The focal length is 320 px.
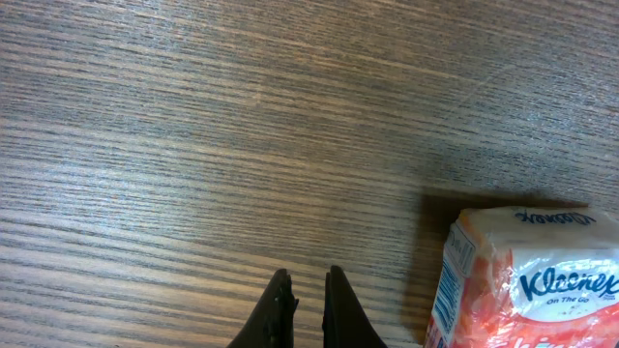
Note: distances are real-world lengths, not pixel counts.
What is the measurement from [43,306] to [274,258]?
0.305 ft

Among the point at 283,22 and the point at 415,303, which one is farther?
the point at 415,303

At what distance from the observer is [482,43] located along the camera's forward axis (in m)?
0.089

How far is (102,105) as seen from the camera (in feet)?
0.301

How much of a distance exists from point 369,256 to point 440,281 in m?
0.028

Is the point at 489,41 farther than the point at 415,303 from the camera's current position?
No

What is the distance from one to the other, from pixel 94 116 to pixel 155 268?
57mm

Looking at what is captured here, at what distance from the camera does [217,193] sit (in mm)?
104

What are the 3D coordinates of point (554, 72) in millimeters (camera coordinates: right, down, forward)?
(73, -30, 93)

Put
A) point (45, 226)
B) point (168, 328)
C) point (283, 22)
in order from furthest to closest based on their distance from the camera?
point (168, 328) → point (45, 226) → point (283, 22)

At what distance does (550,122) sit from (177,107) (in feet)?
0.381

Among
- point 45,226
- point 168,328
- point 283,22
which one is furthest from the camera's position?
point 168,328

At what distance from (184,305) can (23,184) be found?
0.226 ft

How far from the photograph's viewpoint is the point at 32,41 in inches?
3.32

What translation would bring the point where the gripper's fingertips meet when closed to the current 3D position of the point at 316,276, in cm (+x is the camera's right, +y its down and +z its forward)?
(0.3, 0.5, 2.4)

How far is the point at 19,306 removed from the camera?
0.120 metres

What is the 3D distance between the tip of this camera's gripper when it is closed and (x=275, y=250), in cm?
2.3

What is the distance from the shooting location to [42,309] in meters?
0.121

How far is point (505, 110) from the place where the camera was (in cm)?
9.7

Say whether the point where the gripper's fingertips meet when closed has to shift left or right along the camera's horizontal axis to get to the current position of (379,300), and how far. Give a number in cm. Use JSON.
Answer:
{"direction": "right", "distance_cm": 2.9}

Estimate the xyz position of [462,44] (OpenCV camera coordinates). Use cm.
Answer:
(4.3, -3.7, 8.9)

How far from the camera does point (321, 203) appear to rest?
0.107 m

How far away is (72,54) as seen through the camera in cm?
8.6

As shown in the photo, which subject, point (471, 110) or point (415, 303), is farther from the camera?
point (415, 303)

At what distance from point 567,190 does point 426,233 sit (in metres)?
0.051

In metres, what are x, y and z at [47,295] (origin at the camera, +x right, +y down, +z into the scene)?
(-0.100, 0.046, 0.119)

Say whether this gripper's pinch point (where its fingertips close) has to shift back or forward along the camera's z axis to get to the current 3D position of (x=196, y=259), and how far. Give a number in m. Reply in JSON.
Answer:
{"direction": "forward", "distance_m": 0.019}
